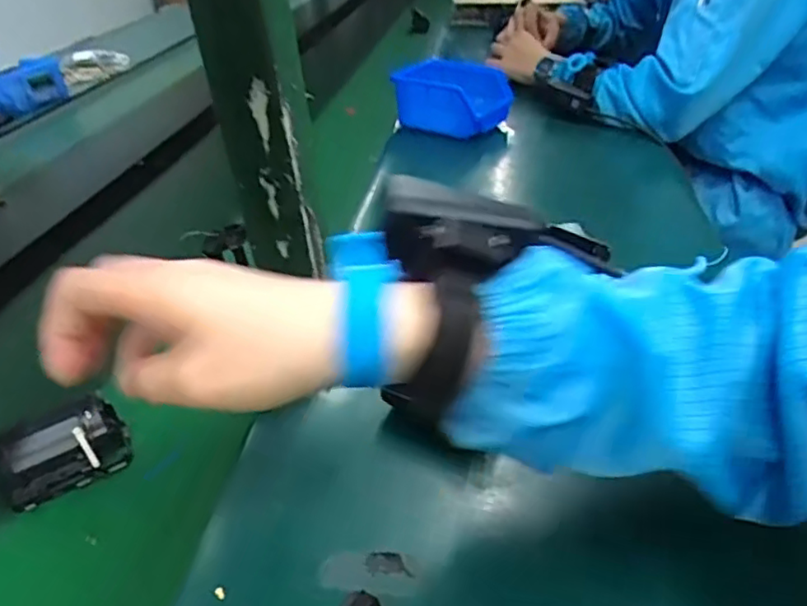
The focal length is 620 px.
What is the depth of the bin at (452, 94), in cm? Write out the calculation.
Opposite edges: (390, 79), (513, 99)
Actual size ≈ 16.9 cm
Apparent size = √((513 - 390)² + (99 - 79)²) = 125 px
Distance from the camera = focal length · actual size / apparent size = 620 · 16.9 / 125 = 83.8 cm
